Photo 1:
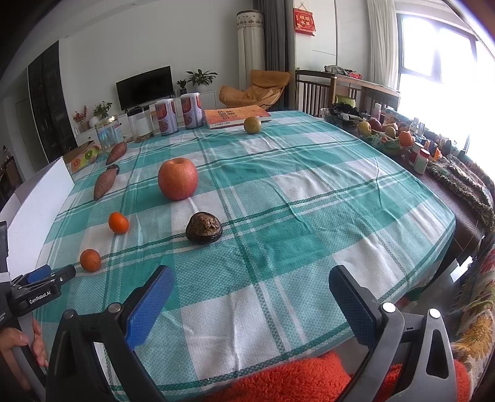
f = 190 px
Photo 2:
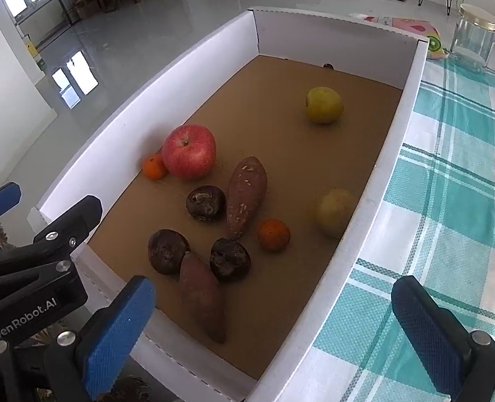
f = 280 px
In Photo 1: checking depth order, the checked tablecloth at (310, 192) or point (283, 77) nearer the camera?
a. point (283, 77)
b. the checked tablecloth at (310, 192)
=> b
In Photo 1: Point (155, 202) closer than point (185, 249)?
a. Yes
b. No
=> b
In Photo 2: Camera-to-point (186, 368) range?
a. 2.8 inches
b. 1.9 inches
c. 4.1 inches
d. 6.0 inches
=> d
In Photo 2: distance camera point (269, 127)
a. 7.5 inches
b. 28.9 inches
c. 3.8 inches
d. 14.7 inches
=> d
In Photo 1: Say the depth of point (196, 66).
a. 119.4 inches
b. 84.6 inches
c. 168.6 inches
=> b
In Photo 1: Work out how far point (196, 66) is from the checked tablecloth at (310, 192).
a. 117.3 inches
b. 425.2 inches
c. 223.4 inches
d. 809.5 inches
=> a
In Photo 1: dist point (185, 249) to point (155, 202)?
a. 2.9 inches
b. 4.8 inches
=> b
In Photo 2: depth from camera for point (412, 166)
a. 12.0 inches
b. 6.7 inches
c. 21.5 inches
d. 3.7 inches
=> a
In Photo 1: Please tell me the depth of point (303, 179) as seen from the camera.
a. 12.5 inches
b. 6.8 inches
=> a
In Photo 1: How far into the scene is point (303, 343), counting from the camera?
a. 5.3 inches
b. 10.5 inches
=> a
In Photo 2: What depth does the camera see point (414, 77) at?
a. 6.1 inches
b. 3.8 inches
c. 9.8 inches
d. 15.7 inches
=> c
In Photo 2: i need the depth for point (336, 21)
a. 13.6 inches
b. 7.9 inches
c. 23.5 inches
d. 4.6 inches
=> a
